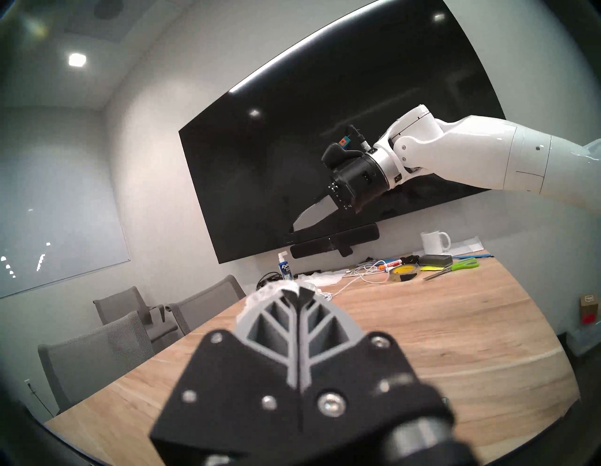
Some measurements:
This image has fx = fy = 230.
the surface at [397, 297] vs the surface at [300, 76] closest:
the surface at [397, 297]
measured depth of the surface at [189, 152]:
1.43 metres
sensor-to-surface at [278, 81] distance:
1.08 metres
